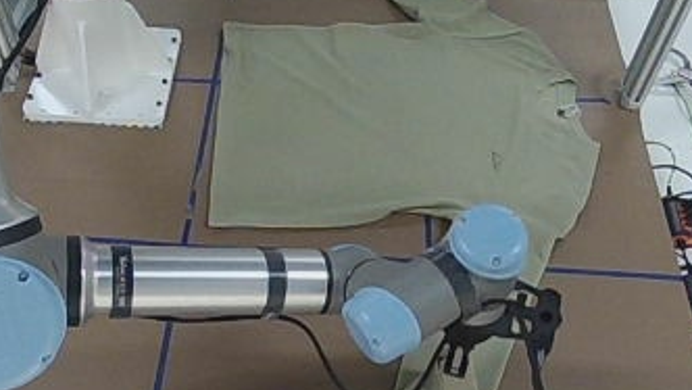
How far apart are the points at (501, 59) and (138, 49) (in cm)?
70.2
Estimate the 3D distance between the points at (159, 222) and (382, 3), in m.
0.726
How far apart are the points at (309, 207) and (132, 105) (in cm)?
39.8
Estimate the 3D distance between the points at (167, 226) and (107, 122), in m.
0.269
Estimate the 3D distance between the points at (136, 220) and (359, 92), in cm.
49.5
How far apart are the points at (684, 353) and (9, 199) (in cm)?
98.4
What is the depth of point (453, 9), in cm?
161.0
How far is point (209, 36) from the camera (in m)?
1.563
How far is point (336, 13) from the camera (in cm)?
160.7
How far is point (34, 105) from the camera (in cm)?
141.9
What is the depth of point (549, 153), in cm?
137.0
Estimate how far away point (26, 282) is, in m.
0.596
